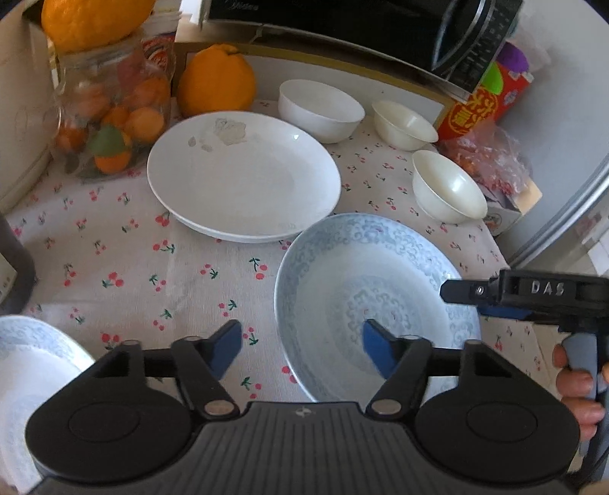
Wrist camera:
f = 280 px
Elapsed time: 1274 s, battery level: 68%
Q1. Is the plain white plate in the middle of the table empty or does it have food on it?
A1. Empty

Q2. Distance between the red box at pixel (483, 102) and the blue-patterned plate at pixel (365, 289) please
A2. 26.5 inches

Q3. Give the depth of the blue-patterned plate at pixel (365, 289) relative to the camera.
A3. 8.6 inches

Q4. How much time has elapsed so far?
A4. 1274 s

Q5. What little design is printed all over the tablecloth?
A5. Small red cherries

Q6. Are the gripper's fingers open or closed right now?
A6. Open

